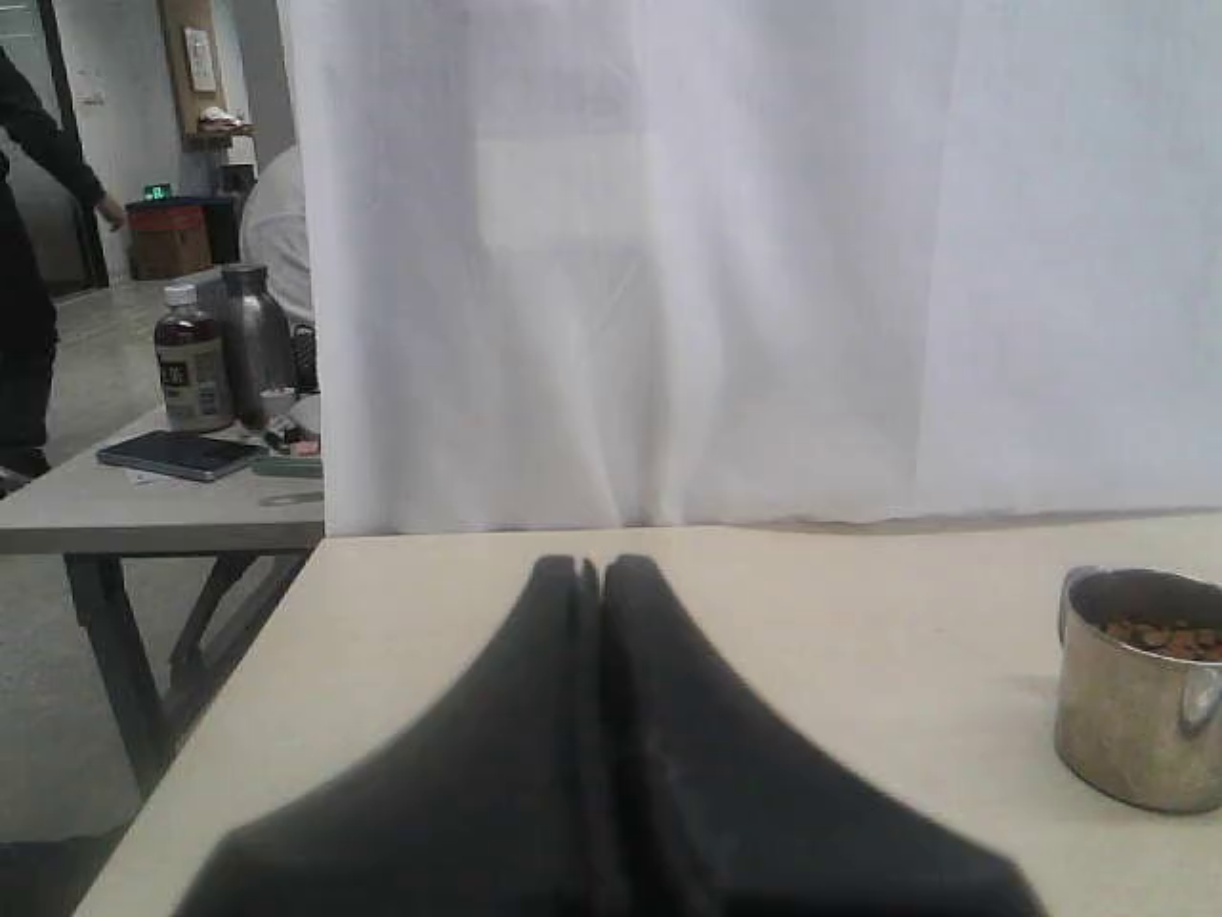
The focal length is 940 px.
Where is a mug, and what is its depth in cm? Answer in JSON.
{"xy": [1142, 688], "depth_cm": 40.1}
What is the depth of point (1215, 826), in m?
0.407
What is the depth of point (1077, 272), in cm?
64.6
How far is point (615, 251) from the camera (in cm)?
64.8
